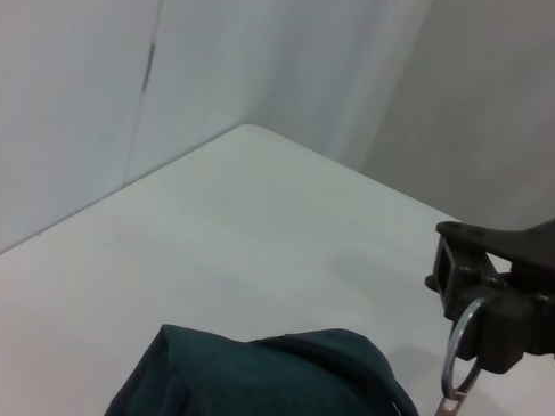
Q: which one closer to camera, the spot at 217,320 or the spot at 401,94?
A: The spot at 217,320
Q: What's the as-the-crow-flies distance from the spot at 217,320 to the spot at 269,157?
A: 29.3 cm
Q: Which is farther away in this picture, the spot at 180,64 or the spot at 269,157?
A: The spot at 269,157
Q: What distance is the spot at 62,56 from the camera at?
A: 46.6 cm
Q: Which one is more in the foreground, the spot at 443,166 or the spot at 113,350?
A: The spot at 113,350
